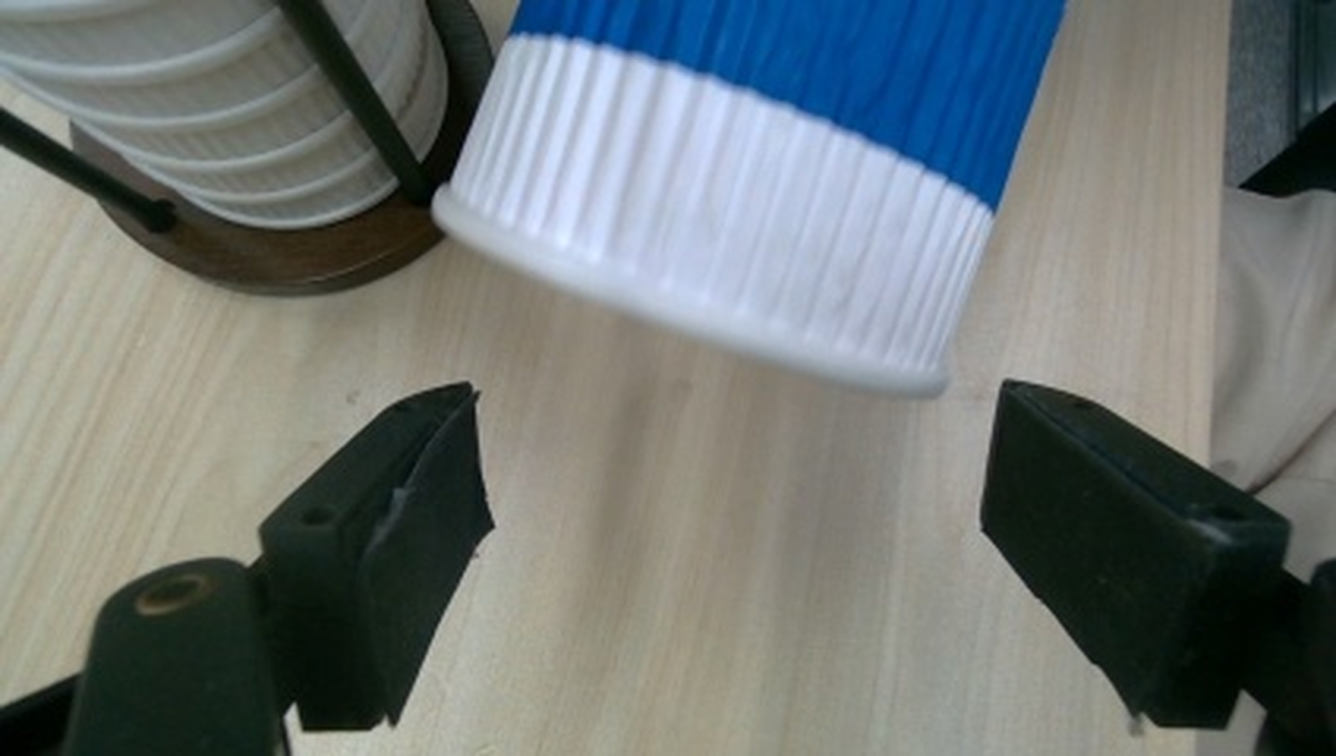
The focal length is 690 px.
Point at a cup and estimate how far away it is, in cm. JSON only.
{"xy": [757, 174], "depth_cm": 6.6}
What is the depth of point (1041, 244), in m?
0.200
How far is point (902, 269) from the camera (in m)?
0.073
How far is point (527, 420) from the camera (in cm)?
17.8
